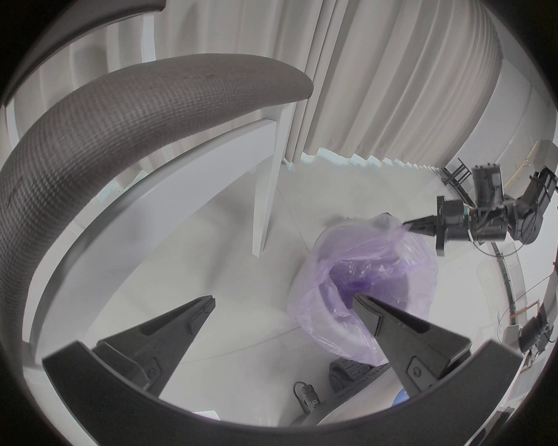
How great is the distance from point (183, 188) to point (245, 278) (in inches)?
15.23

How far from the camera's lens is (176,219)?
0.314 ft

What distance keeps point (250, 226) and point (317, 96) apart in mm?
578

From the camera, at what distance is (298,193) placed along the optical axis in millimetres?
656

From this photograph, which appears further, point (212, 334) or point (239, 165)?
point (212, 334)

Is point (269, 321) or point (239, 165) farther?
point (269, 321)

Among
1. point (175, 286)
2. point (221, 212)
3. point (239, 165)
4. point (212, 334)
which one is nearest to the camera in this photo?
point (239, 165)

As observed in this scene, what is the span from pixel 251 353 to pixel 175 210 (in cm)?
40.8

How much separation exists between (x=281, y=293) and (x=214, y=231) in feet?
0.976

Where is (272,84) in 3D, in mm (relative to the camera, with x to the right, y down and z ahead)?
(-5, -86, 72)

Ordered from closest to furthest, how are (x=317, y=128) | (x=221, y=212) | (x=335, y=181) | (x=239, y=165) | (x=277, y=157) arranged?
(x=239, y=165) → (x=277, y=157) → (x=221, y=212) → (x=317, y=128) → (x=335, y=181)

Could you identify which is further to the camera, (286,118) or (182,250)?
(182,250)

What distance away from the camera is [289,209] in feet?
1.957

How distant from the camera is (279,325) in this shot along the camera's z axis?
14.49 inches

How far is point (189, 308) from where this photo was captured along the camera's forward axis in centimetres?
6.8

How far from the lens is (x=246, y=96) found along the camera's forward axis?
0.063 meters

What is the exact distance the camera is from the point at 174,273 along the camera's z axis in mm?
389

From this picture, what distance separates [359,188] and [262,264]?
0.662 meters

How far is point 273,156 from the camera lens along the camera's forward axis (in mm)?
182

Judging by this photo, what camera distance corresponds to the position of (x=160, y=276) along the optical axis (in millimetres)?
372

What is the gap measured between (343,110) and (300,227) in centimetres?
67.1

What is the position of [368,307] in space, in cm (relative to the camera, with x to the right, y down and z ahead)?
(5.1, 4.8, 7.2)

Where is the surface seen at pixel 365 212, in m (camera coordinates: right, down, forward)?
(0.414, -0.057, 0.671)
